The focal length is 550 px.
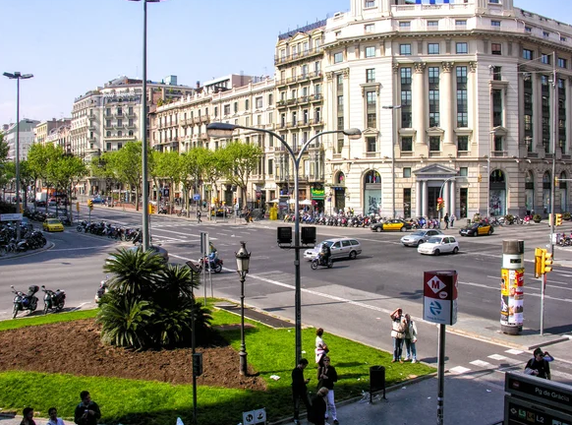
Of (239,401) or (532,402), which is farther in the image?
(239,401)

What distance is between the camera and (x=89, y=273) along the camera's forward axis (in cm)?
3119

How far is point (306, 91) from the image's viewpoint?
254 feet

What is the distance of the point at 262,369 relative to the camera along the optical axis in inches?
568

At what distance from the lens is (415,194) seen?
67022 mm

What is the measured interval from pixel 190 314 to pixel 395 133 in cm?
5440

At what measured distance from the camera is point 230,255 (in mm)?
38701

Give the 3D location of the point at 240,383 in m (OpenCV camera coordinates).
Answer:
(-1.12, 4.17, 13.38)

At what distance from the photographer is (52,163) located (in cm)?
7158

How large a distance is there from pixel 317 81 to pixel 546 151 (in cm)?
3196

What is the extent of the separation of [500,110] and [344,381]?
6148cm

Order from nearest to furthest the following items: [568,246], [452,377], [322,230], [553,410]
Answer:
[553,410]
[452,377]
[568,246]
[322,230]

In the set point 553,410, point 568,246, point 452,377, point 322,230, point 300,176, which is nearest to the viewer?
point 553,410

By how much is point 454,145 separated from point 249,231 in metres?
27.7

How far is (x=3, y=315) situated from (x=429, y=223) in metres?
46.6

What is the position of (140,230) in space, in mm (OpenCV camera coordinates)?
(-12699, 1583, 47527)

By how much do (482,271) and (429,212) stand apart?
118 feet

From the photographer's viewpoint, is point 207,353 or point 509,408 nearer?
point 509,408

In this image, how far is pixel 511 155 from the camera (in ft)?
221

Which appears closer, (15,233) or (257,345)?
(257,345)

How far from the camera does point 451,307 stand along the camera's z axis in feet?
33.0

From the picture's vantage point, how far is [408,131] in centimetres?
6682

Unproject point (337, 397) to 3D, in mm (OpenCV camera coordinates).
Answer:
(1218, 4374, 12925)
